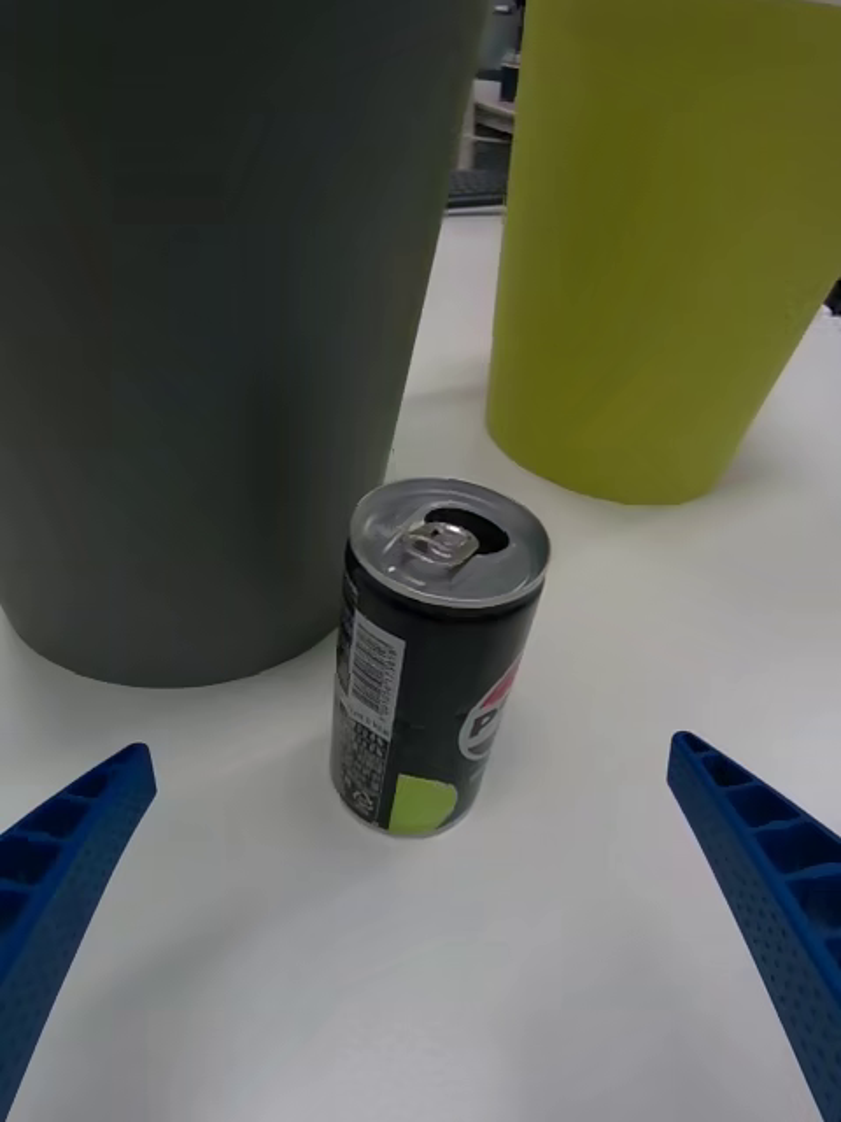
Q1. What's the real length of the small dark can, longest dimension?
A1. 11.4 cm.

Q2. Can the hand, opened 2.5 cm, get around the small dark can?
A2. No.

Q3. How far does the gray bin at (212, 316) lie from the point of view of this shot?
A3. 16.2 cm.

Q4. Depth-wise, the yellow-green bin at (661, 235) or the small dark can: which comes first?
A4. The small dark can.

